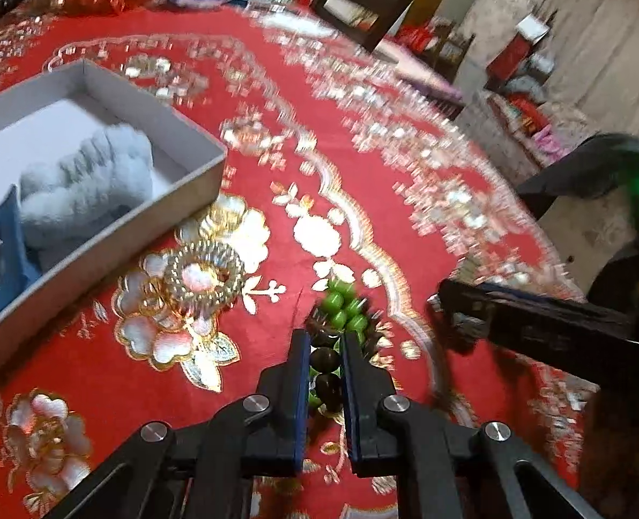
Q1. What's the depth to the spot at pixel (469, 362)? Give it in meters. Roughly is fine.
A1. Roughly 0.19 m.

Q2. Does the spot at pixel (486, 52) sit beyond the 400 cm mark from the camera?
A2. no

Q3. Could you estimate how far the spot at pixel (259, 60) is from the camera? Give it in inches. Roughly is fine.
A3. Close to 15 in.

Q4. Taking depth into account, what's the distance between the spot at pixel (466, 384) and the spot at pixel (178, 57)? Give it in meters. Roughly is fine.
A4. approx 0.44 m

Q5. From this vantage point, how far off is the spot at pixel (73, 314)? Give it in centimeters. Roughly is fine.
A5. The depth is 13 cm.

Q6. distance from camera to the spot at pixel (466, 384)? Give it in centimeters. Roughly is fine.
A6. About 18 cm.

